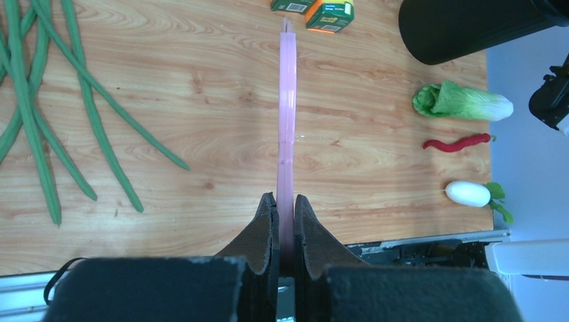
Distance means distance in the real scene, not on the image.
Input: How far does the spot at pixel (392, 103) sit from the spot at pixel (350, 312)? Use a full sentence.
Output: Taking depth into account, the spot at pixel (350, 312) and the spot at pixel (392, 103) are 698mm apart.
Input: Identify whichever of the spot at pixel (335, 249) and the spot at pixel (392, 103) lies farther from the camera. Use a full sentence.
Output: Between the spot at pixel (335, 249) and the spot at pixel (392, 103), the greater distance from the camera belongs to the spot at pixel (392, 103).
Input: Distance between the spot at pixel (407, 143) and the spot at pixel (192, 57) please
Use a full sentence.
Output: Between the spot at pixel (407, 143) and the spot at pixel (192, 57), the distance is 492mm.
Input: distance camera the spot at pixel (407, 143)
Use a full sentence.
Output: The spot at pixel (407, 143) appears at a camera distance of 679mm.
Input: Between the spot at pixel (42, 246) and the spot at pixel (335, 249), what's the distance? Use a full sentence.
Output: A string stretched from the spot at pixel (42, 246) to the spot at pixel (335, 249) would measure 474mm.
